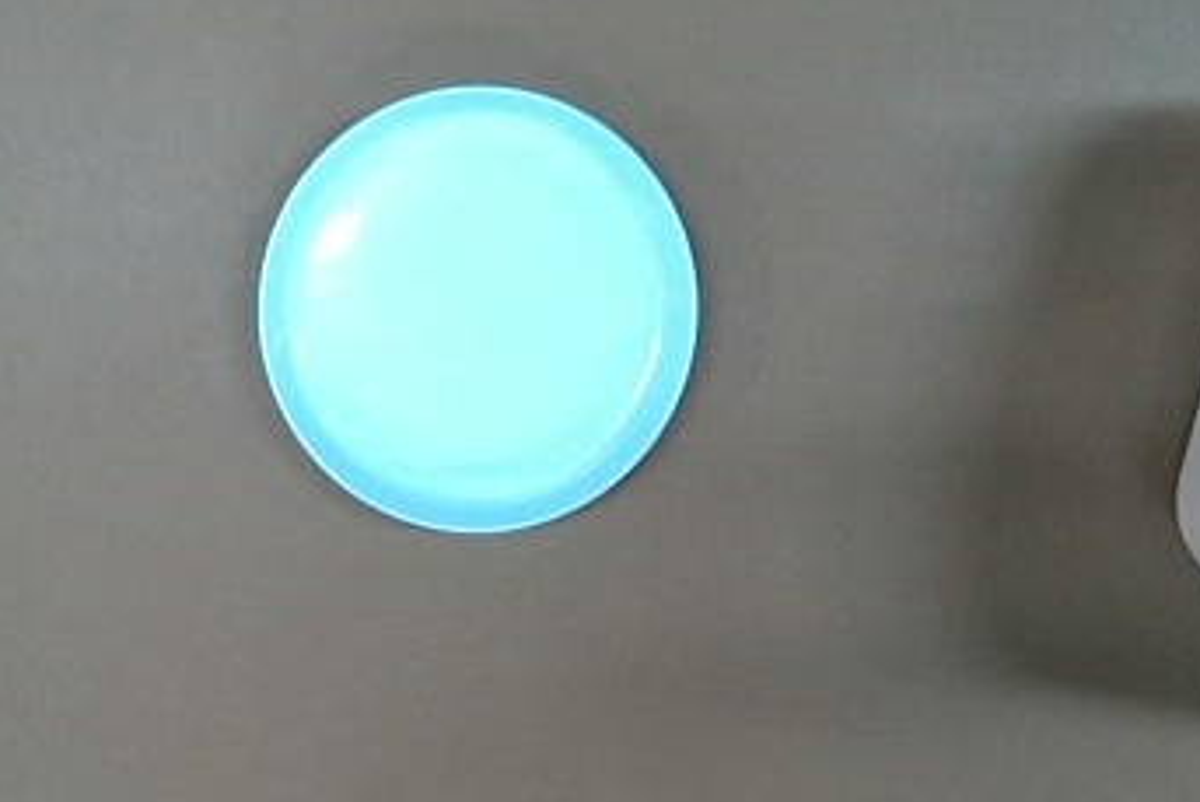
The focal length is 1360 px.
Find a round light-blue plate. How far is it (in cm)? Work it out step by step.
Position in the image: (481, 306)
Opposite edges: (479, 89), (479, 530)
Size in the image = 530 - 89 = 441 px
Real size ≈ 18.4 cm
Distance from the camera = focal length · real size / size in the image = 1360 · 18.4 / 441 = 56.7 cm
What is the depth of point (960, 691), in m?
0.621
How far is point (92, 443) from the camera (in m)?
0.608
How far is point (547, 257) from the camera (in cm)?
57.8
